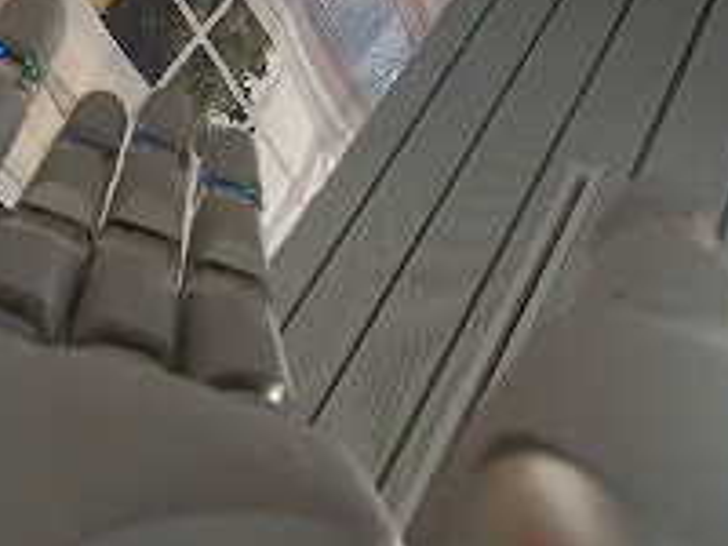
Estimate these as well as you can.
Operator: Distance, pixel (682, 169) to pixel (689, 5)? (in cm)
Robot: Best guess: 46.8 centimetres.
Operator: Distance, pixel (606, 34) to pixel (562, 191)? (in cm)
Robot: Best guess: 45.0 centimetres.
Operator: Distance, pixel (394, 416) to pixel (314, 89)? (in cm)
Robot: Best guess: 73.2 centimetres.
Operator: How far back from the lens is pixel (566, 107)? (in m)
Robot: Somewhere near 1.864 metres.
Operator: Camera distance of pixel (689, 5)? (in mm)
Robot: Its depth is about 1911 millimetres.
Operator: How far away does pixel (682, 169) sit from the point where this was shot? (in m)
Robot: Roughly 1.666 metres from the viewpoint.
